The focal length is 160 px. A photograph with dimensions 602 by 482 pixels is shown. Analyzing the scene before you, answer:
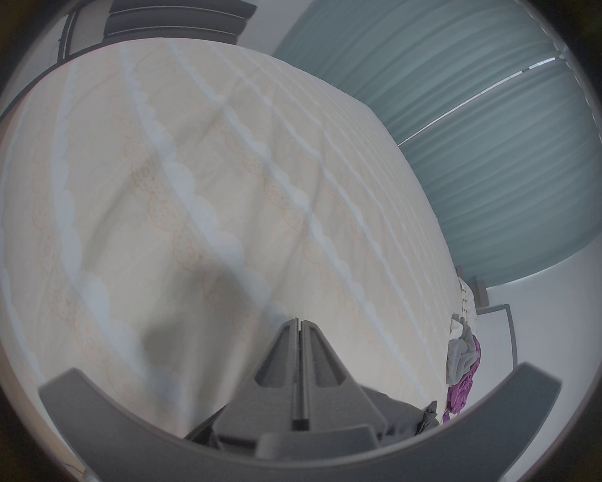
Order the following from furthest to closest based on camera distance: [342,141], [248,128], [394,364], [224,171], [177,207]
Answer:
1. [342,141]
2. [394,364]
3. [248,128]
4. [224,171]
5. [177,207]

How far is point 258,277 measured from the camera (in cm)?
10.2

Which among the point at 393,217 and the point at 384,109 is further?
the point at 384,109

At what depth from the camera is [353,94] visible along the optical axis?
109.7 cm

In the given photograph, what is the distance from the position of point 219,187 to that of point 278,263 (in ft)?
0.221

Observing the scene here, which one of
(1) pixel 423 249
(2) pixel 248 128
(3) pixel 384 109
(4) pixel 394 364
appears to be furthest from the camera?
(3) pixel 384 109

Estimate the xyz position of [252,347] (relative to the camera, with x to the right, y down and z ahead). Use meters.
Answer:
(-0.029, 0.064, 0.085)

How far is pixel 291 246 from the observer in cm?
12.4

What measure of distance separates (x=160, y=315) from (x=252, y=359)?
0.057m

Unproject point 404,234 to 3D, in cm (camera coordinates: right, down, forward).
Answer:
(21.6, -1.3, 30.2)

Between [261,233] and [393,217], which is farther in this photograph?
[393,217]

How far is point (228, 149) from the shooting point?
11.6 centimetres

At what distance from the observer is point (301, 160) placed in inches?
6.59

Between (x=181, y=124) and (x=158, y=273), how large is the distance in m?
0.116

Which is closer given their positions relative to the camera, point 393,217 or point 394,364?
point 394,364

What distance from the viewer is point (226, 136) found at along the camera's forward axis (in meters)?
0.119

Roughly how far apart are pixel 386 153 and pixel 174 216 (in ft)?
2.062

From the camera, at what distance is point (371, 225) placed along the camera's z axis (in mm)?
217

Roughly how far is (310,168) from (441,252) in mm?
773

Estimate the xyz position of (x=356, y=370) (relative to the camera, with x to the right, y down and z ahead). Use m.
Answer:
(0.053, 0.123, 0.124)

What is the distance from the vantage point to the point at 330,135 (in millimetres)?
242

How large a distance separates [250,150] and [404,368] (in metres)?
0.338

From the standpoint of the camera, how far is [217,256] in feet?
0.295
